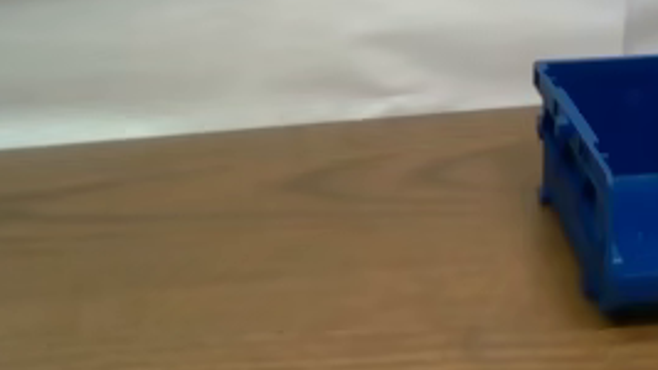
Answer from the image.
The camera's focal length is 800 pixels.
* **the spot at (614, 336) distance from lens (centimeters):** 37
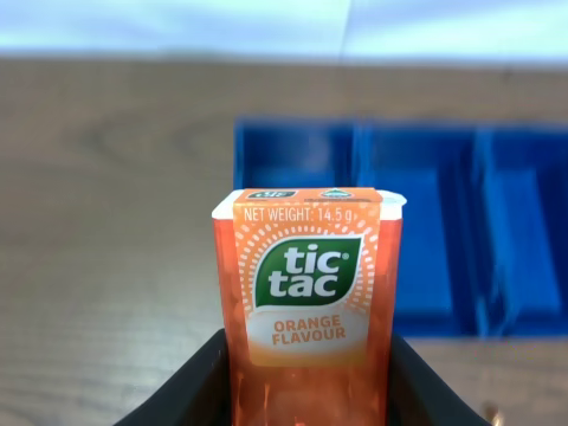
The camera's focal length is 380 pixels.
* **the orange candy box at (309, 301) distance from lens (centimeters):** 7
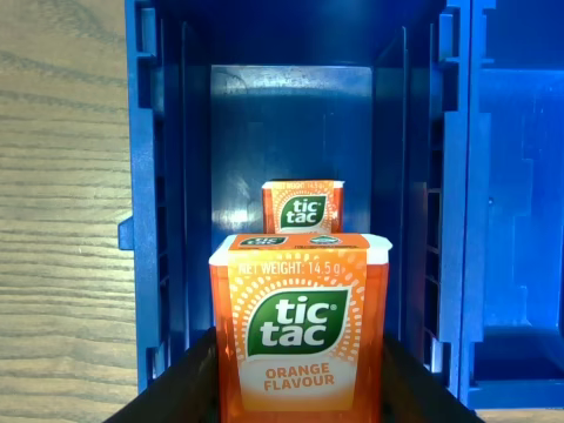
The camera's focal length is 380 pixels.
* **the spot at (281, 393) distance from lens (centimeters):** 8
